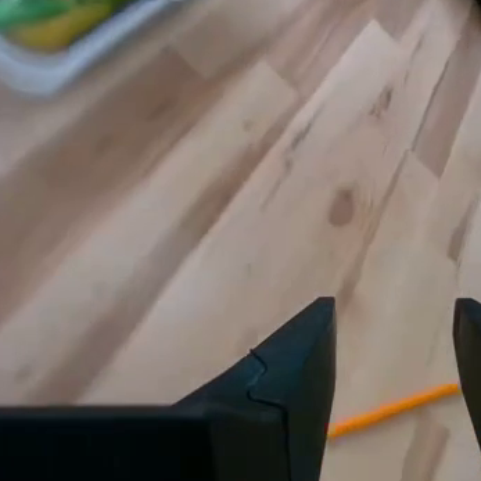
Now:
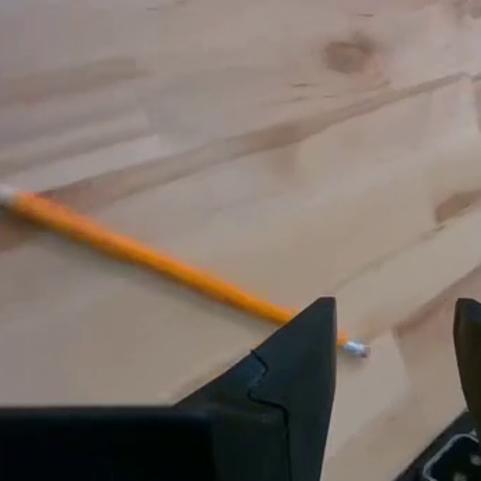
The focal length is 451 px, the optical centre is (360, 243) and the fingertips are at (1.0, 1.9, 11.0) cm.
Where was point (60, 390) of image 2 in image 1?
out of view
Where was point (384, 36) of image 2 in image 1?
[353, 176]
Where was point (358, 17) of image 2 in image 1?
[332, 177]
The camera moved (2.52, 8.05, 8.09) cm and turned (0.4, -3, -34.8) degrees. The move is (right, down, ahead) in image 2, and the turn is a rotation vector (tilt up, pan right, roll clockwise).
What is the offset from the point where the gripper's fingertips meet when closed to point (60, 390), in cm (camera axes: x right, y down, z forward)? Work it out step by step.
Same point in image 1: out of view, so can't triangulate
Depth by eye ≈ 16.7 cm
Right of the camera ≈ -11.3 cm
Down from the camera ≈ 5.5 cm
Offset = (right, down, depth) - fingertips = (-11.3, 5.5, 16.7) - (1.0, 1.9, 11.0) = (-12.3, 3.6, 5.7) cm
If I closed now, would that point be between the fingertips? no
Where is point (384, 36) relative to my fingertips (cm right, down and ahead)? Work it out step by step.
Same point in image 1: (353, 176)
Lens distortion: small
Without the rotation = (353, 176) rotated by (-0.4, 3, 34.8) degrees = (414, 194)
Disparity in y = 194 - 36 = 158 px
Pixels from centre = 194 - 243 = -49 px
Depth = (focal length * move down - pixels from centre * move ahead) / disparity = (451 * 8.05 - (-49) * 8.09) / 158 = (3630.55 - (-396.41)) / 158 = 4026.96 / 158 = 25.5 cm
Right of the camera = (x - centre x) * depth / focal length = (384 - 360) * 25.5 / 451 = 1.4 cm
Down from the camera = (y - centre y) * depth / focal length = (36 - 243) * 25.5 / 451 = -11.7 cm
Offset = (right, down, depth) - fingertips = (1.4, -11.7, 25.5) - (1.0, 1.9, 11.0) = (0.4, -13.6, 14.5) cm
If I closed now, would that point be between the fingertips? no
